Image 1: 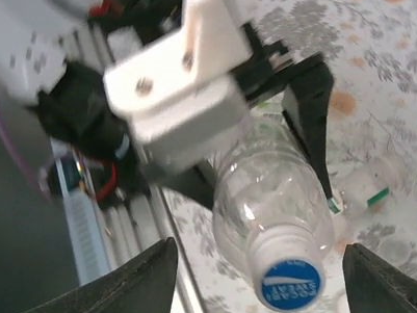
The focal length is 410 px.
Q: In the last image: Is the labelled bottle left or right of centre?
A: right
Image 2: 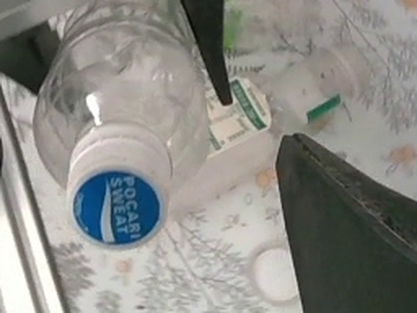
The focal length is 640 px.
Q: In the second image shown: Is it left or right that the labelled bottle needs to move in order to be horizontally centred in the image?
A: right
